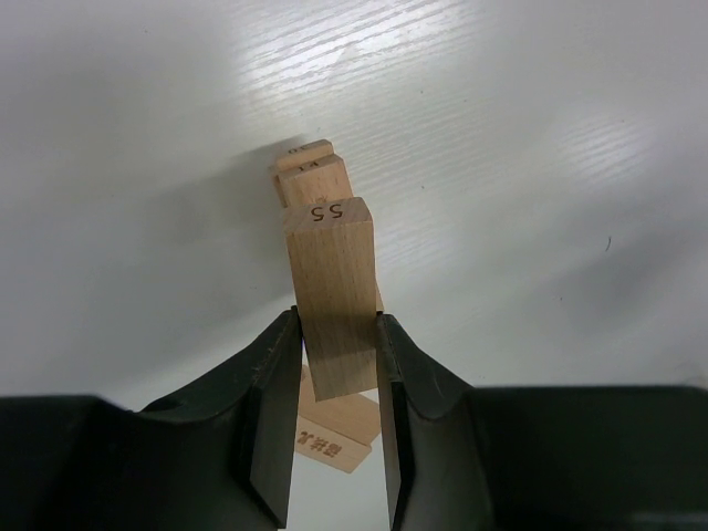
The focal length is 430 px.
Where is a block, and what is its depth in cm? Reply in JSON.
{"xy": [328, 235], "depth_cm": 12.0}
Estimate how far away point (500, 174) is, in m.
0.258
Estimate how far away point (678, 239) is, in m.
0.325
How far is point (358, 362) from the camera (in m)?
0.147
